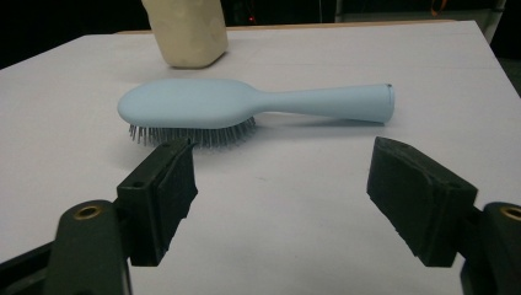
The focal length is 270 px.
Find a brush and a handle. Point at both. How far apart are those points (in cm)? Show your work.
Brush: pixel (203, 110), depth ~ 20.1 cm
Handle: pixel (355, 102), depth ~ 20.6 cm
Gap across the image ~ 11.7 cm
Depth gap = 20.6 - 20.1 = 0.5 cm
Distance = sqrt(gap across the image**2 + depth gap**2) = sqrt(11.7**2 + 0.5**2) = 11.7 cm
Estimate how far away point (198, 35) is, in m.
0.337
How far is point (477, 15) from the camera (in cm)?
116.7
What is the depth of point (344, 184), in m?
0.177
